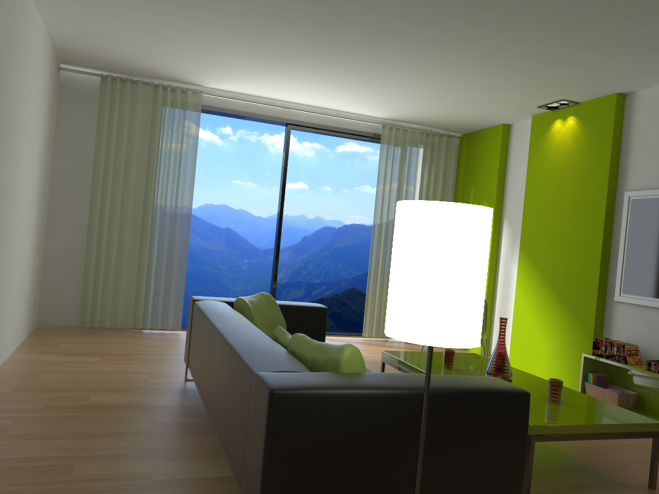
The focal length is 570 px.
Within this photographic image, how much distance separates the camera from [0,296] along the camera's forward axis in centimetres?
391

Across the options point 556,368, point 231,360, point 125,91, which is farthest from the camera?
point 125,91

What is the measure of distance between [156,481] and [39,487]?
46 centimetres

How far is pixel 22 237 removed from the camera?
177 inches

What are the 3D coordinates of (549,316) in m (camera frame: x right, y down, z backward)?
(2.12, 0.67, -5.48)

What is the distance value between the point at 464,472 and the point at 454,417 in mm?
208

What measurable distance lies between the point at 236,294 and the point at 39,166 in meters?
7.86

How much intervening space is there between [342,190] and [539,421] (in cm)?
1043

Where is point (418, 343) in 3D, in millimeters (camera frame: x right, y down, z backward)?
(244, 264, -1564)

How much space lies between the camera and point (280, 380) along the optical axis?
6.26 ft

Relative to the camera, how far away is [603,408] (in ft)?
10.2

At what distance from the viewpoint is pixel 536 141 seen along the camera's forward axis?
5883 mm

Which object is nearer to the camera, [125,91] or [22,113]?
[22,113]

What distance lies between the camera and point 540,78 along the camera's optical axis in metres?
4.75

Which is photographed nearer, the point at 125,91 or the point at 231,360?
the point at 231,360

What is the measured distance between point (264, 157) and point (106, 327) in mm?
7485

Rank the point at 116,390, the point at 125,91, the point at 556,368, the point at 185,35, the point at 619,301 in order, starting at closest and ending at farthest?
1. the point at 116,390
2. the point at 185,35
3. the point at 619,301
4. the point at 556,368
5. the point at 125,91

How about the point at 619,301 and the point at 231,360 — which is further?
the point at 619,301

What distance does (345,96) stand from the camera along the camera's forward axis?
19.4 ft

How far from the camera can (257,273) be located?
503 inches

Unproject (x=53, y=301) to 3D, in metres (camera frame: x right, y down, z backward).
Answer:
(-2.81, 0.55, -5.81)

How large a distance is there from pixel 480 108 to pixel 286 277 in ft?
25.4

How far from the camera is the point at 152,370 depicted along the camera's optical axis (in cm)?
438
